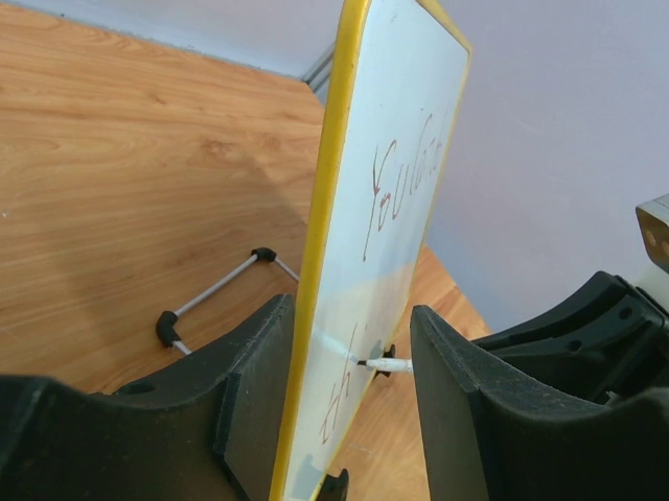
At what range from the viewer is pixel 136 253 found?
32.1cm

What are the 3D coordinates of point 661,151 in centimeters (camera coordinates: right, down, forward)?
(48.6, -14.7, 64.9)

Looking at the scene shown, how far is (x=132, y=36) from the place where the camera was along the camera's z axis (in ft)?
1.69

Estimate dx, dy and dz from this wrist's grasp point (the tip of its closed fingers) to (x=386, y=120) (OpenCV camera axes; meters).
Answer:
(0.015, -0.069, 0.022)

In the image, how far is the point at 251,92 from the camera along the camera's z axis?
0.62 metres

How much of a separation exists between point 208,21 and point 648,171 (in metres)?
0.66

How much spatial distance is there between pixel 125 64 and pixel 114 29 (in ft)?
0.26

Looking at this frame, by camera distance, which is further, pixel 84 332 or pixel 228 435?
pixel 84 332

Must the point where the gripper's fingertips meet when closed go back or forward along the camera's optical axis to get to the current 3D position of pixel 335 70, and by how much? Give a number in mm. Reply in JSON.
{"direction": "back", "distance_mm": 26}

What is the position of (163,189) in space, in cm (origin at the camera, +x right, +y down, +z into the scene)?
(-14.1, -5.1, 37.9)

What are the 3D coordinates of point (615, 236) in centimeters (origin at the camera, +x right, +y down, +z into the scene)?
(44.7, -2.2, 69.8)

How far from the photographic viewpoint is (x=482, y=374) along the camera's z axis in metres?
0.09

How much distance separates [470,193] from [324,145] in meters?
0.70

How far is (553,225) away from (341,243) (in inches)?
26.80

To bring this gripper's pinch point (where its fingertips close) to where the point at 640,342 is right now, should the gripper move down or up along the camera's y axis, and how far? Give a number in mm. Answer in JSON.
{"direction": "down", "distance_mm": 30}

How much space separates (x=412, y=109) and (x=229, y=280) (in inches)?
8.65

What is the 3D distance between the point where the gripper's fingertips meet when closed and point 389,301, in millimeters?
193

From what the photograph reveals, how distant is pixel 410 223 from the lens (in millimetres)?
329

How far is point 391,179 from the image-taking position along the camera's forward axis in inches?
8.38

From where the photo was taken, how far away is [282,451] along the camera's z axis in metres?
0.17

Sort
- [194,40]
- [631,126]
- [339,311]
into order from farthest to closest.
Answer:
[631,126] > [194,40] > [339,311]

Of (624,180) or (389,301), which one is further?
(624,180)

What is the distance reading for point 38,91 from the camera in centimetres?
34.2

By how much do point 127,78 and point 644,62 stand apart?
68.8cm

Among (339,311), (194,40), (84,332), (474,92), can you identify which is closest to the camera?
(339,311)

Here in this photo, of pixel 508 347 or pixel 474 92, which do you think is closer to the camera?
pixel 508 347

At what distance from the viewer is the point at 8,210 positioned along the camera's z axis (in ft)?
0.89
